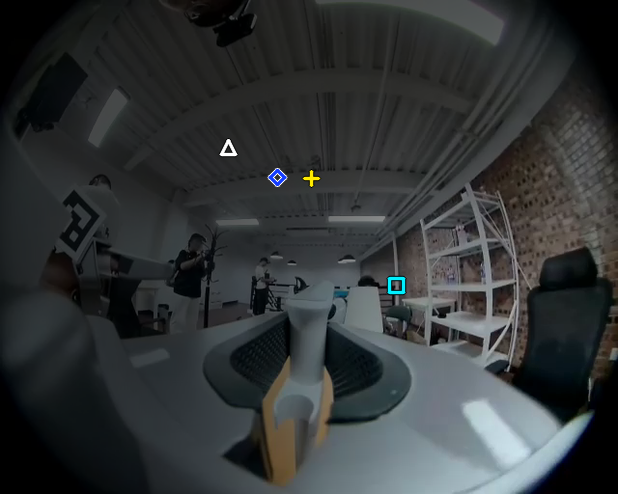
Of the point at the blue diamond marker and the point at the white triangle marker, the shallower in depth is the point at the white triangle marker.
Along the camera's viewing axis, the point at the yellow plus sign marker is 2.3 m out.
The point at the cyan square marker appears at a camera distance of 3.5 m.
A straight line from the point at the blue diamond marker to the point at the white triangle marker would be 0.9 m long.
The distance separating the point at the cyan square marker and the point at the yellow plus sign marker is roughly 3.4 m.
